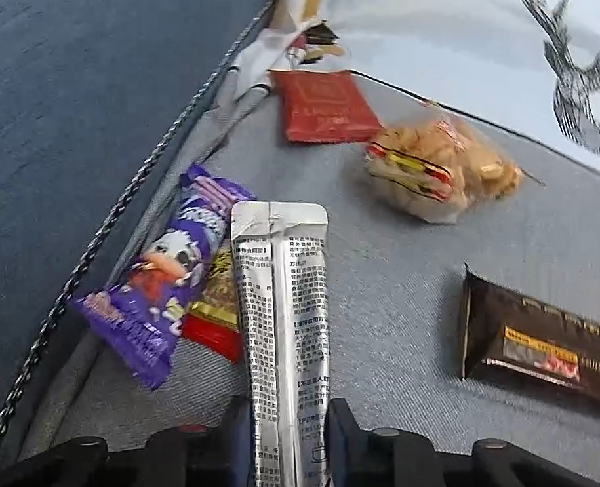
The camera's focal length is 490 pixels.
From this vantage point, how far off is the surface at (579, 69)?
Approx. 0.375 m.
how far away is the surface at (65, 109) from the camera in this shot
Approx. 0.125 m.
Depth estimate for the surface at (596, 248), please.
Approx. 0.258 m.
